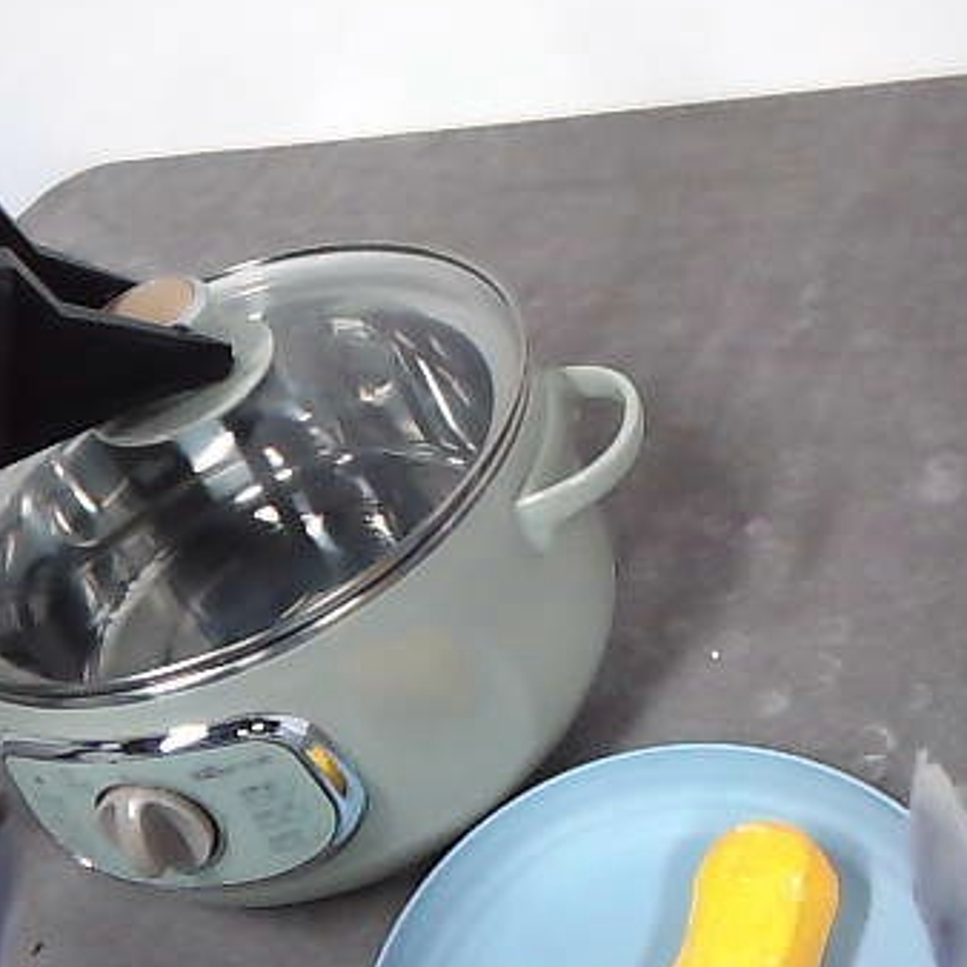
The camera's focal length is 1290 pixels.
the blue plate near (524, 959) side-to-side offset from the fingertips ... 0.7 in right.
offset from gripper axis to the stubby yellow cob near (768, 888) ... 3.4 in right; 5.9 in down.
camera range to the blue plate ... 16.9 in.
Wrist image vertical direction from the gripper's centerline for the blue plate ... Down.
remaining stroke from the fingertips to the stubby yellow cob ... 8.1 in.
